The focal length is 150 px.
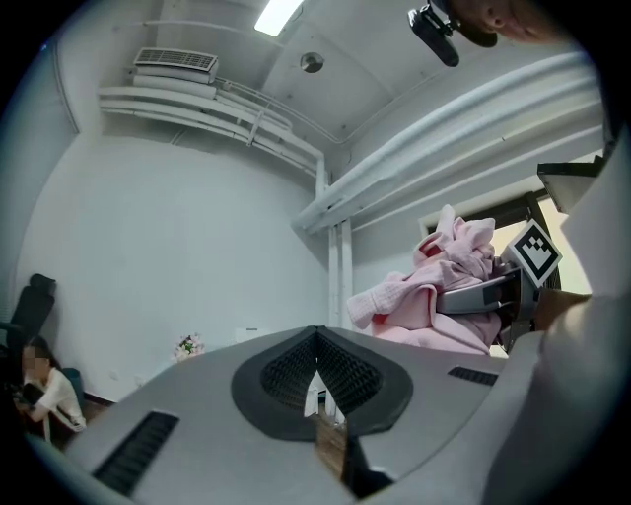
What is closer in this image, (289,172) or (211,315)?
(211,315)

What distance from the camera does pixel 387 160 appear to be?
80.0 cm

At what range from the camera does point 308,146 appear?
1327mm

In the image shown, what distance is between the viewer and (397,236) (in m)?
1.179

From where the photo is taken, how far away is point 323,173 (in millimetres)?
1336

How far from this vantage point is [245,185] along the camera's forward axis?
1336 mm

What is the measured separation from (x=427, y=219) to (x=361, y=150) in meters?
1.084

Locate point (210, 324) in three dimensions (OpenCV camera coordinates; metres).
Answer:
(-0.802, 0.550, 0.940)

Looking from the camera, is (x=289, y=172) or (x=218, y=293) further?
(x=289, y=172)

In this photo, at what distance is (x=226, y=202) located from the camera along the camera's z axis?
1.204m

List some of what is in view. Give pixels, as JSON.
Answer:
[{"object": "clothes", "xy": [434, 287]}]

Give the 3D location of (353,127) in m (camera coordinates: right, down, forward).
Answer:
(0.454, -1.493, 1.429)

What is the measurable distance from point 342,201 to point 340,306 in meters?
0.909

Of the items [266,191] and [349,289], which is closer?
[349,289]

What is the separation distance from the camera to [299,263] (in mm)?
1502

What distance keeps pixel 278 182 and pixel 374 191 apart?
1.081 meters

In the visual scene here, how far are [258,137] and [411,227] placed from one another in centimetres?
163.1

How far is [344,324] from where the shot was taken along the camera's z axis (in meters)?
1.215
